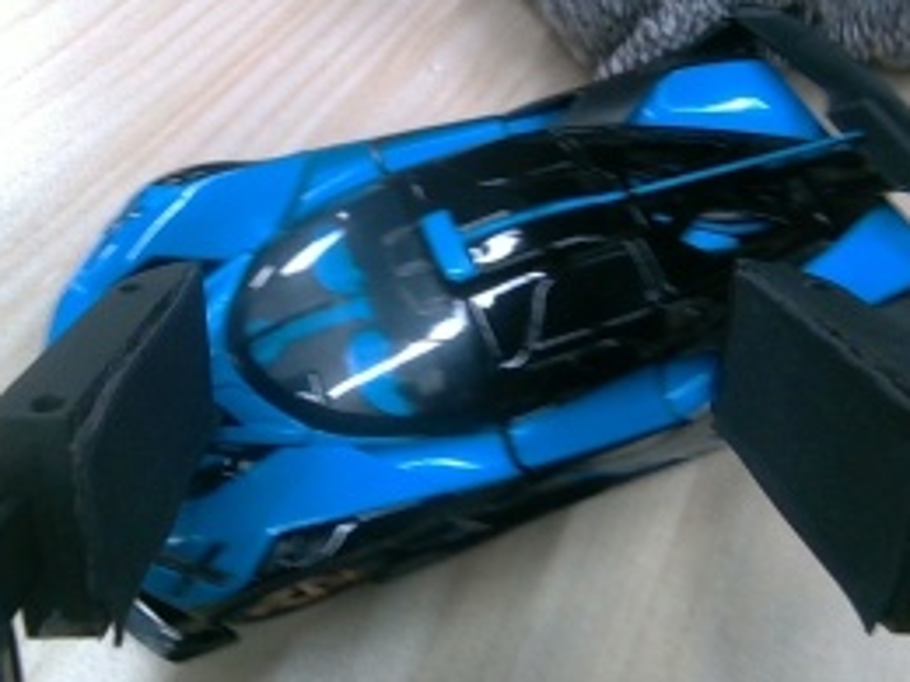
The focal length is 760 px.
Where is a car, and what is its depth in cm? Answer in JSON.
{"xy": [467, 271], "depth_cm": 10.6}
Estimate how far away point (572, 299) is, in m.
0.104
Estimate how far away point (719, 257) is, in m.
0.111
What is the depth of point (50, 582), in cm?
6.3
